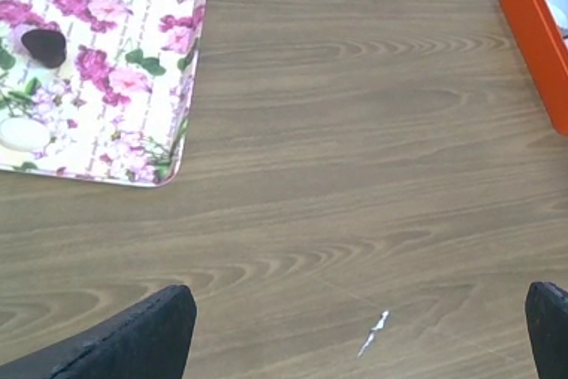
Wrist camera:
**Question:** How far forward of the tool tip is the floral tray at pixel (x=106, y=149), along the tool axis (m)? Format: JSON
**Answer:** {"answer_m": 0.273}

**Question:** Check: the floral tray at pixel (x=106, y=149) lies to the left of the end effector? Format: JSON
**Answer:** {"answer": true}

